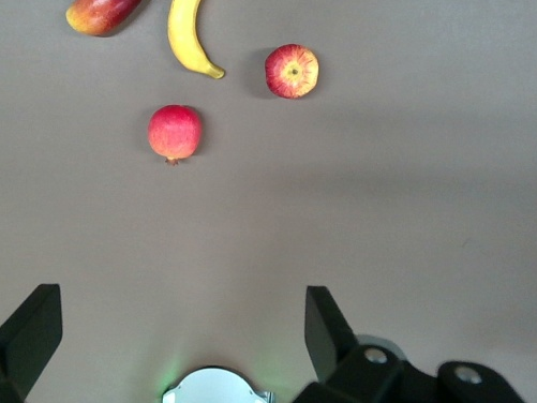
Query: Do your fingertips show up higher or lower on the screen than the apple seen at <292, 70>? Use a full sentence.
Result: In the image, the fingertips appear lower than the apple seen at <292, 70>.
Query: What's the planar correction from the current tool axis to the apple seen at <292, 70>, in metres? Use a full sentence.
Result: The sideways and vertical offset from the gripper's axis to the apple seen at <292, 70> is 0.12 metres to the right and 0.13 metres up.
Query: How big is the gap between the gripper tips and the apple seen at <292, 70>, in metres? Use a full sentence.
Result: Distance from the claw tips to the apple seen at <292, 70> is estimated at 0.43 metres.
